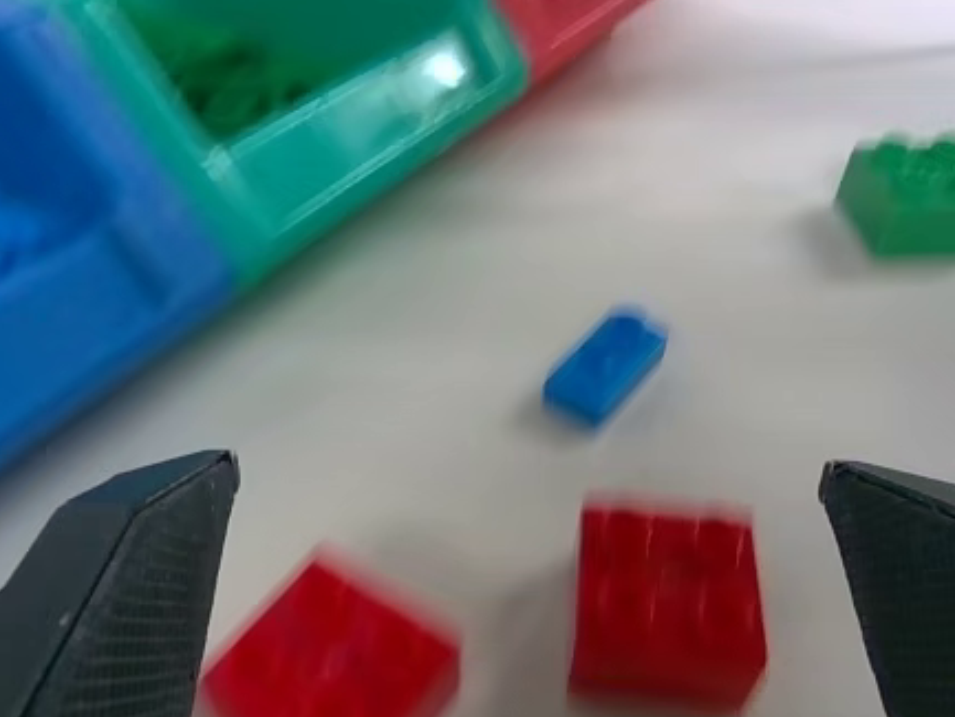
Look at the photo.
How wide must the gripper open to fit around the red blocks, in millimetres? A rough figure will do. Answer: ~31 millimetres
